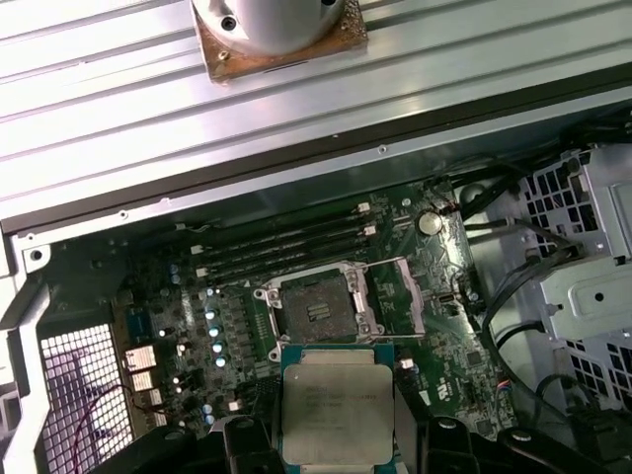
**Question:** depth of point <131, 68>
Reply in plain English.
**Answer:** 37.9 centimetres or so.

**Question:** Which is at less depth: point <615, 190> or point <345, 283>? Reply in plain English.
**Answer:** The closer one is point <615, 190>.

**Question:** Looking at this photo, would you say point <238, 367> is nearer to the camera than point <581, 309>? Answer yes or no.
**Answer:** no

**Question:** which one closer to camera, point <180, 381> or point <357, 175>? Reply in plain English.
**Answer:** That's point <357, 175>.

